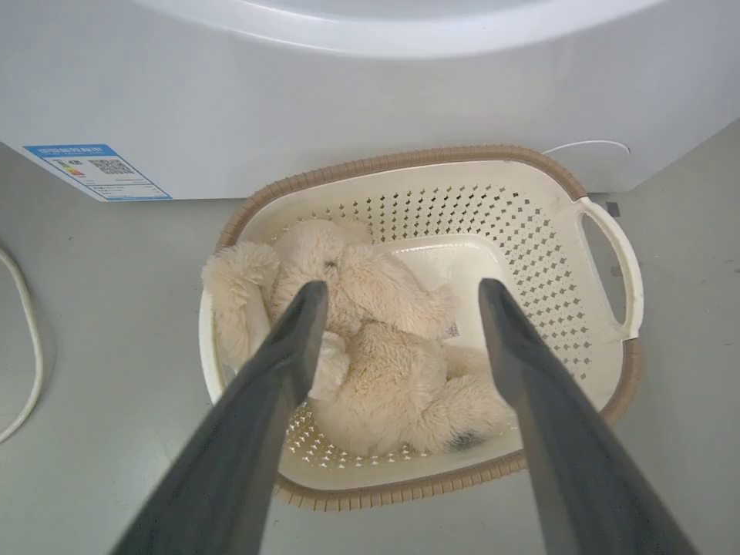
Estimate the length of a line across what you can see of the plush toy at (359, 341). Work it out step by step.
Actual span ≈ 23.4 cm
Edges: (233, 246), (486, 438)
Span in pixels = √((486 - 233)² + (438 - 246)²) = 318 px
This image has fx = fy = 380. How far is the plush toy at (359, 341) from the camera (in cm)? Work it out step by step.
Distance from the camera = focal length × actual span / span in pixels = 380 × 23.4 / 318 = 28.0 cm
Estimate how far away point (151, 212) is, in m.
0.436
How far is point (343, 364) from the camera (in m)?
0.266
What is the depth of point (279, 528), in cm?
37.3
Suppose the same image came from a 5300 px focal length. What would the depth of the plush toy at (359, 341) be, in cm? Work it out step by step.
Distance from the camera = focal length × actual span / span in pixels = 5300 × 23.4 / 318 = 390.0 cm
